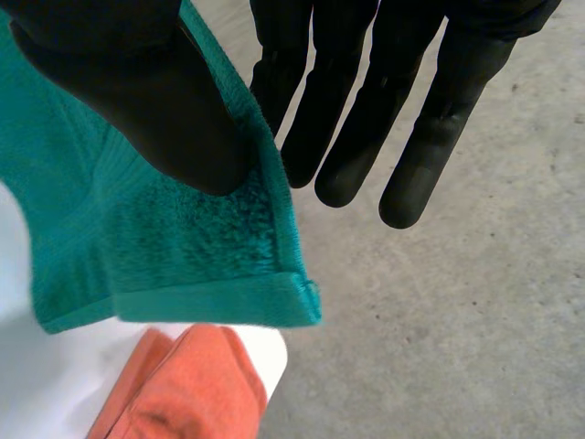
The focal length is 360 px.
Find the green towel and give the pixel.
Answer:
(138, 238)

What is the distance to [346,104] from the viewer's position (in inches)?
25.96

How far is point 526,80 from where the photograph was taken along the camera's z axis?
57.2 cm

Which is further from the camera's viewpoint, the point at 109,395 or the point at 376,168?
the point at 376,168

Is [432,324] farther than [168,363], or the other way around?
[432,324]

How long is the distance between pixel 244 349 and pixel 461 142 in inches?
19.79

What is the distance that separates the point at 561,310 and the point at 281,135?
58.9 cm

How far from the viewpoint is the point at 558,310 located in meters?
0.622

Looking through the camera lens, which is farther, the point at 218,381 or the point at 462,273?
the point at 462,273

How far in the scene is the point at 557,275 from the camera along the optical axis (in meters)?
0.613

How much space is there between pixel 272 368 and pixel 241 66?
59.0 centimetres

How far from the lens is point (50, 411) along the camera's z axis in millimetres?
339

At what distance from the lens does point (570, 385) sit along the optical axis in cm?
63.8

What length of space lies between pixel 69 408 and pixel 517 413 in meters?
0.748

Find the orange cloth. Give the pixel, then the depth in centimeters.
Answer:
(184, 385), 40.6 centimeters

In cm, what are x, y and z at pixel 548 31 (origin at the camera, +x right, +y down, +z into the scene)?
(40.1, -28.6, 55.2)

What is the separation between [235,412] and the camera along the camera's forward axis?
440 mm

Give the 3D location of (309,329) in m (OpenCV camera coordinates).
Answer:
(0.043, 0.241, 0.766)

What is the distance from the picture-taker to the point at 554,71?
1.836ft
